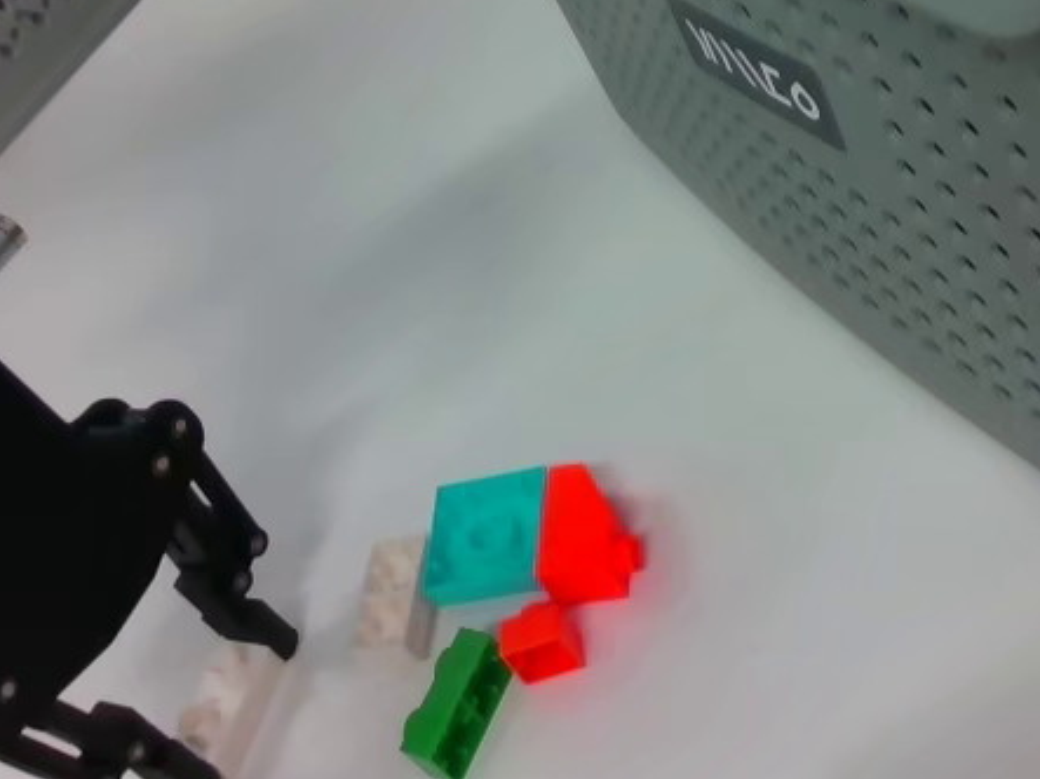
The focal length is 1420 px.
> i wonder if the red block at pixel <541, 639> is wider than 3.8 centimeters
No.
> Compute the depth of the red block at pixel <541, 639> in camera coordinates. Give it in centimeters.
~32.3 centimeters.
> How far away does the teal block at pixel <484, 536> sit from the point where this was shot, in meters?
~0.353 meters.
